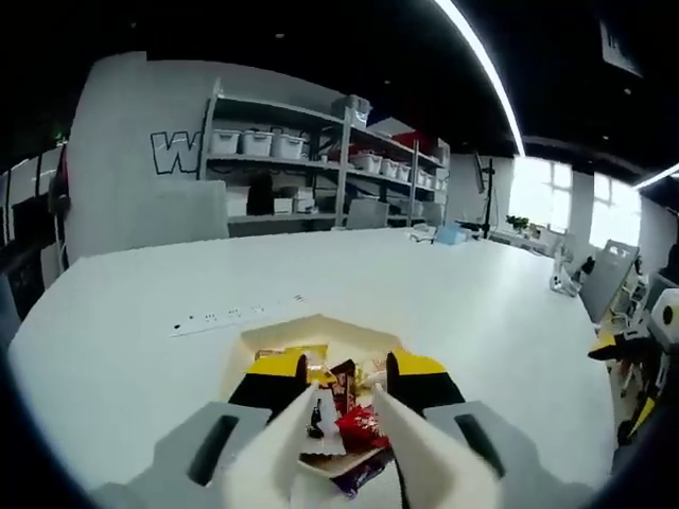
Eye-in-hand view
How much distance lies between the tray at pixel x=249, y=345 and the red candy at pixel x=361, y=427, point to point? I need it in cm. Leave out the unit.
16.7
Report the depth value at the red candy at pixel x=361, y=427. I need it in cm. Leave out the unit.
12.5
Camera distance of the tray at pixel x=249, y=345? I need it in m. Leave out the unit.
0.236
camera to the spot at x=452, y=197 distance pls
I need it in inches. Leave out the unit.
204.5
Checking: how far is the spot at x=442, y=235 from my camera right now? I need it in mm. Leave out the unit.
1116
